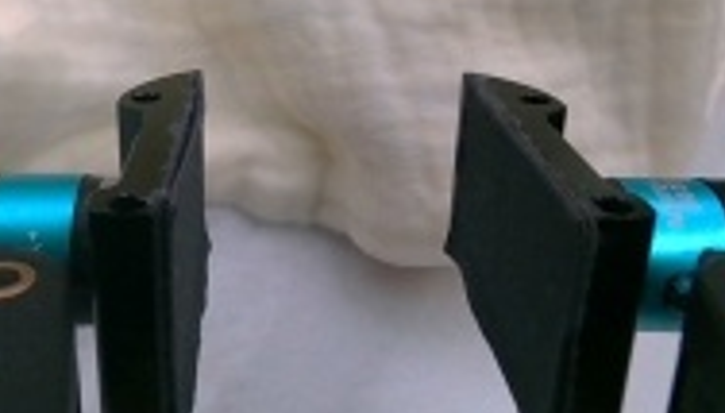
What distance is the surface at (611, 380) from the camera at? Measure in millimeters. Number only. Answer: 82
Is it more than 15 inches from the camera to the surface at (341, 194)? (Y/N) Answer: N
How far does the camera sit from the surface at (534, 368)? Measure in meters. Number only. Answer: 0.087
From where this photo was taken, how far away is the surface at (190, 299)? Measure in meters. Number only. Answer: 0.084
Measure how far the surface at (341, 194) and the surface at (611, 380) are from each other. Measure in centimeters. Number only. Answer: 7.5
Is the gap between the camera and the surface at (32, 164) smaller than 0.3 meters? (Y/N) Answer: Y
